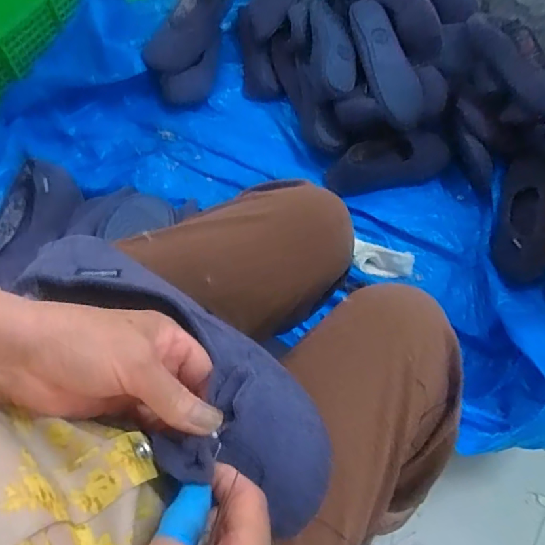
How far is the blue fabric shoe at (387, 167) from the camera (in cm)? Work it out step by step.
Edge pixels: (324, 177), (450, 150)
True span across the view ≈ 25.0 cm
Span in pixels = √((450 − 324)² + (177 − 150)²) = 129 px
Focal length ≈ 490 px
Distance = focal length × true span ÷ span in pixels = 490 × 25.0 ÷ 129 = 95.0 cm
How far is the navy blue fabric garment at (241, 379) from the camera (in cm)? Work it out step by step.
Edge pixels: (17, 277), (326, 487)
True span across the view ≈ 23.6 cm
Span in pixels = √((326 − 17)² + (487 − 277)²) = 374 px
Distance = focal length × true span ÷ span in pixels = 490 × 23.6 ÷ 374 = 30.9 cm
